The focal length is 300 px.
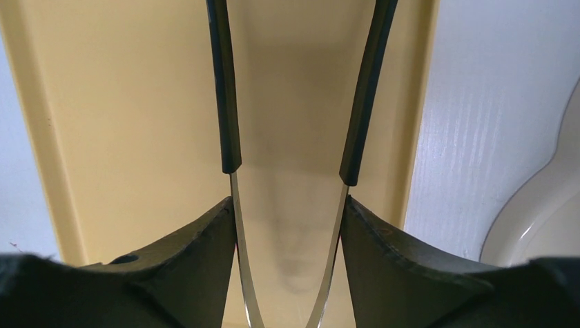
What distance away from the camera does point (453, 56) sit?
0.147 meters

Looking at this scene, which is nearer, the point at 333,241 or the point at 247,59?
the point at 247,59

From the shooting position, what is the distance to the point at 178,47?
0.536 ft

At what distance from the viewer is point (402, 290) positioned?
6.6 cm

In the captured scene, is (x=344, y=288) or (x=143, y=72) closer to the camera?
(x=143, y=72)

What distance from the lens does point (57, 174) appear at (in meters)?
0.195

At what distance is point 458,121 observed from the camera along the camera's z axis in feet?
0.512

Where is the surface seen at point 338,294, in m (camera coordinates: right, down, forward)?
(0.032, 0.087, 0.196)

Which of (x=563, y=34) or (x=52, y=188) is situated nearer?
(x=563, y=34)

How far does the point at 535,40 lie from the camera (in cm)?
14.0

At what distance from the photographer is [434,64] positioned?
150 mm

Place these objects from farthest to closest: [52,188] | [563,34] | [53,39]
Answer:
[52,188] > [53,39] > [563,34]

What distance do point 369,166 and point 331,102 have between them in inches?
1.65

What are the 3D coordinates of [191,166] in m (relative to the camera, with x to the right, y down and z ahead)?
(-0.061, 0.002, 0.184)

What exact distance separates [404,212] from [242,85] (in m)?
0.117

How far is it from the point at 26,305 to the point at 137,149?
16.6cm

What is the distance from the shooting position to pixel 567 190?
0.147m

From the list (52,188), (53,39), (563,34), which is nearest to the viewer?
(563,34)

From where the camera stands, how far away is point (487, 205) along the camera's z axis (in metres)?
0.167

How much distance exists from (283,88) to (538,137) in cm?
13.6

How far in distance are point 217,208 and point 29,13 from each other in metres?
0.162

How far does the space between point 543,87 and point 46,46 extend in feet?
0.885

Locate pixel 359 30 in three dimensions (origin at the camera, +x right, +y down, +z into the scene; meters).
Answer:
(0.035, -0.067, 0.149)
